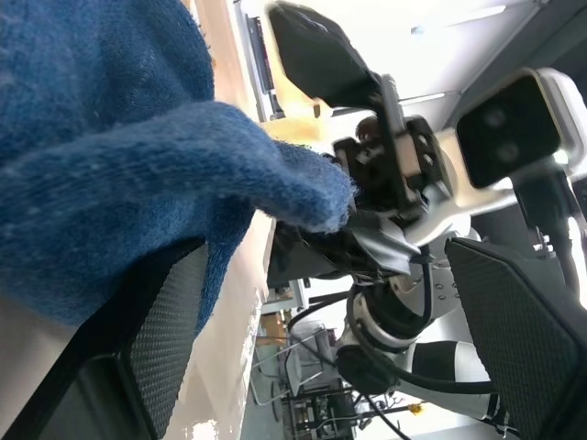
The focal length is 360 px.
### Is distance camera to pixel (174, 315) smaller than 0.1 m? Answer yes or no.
Yes

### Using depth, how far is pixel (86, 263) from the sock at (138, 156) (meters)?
Close to 0.027 m.

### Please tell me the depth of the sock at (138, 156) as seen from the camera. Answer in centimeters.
The sock at (138, 156) sits about 5.6 cm away.

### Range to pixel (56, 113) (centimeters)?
The depth is 6.3 cm.

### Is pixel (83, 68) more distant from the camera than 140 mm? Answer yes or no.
No

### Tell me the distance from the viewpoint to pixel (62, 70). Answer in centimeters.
6.6 cm, roughly.

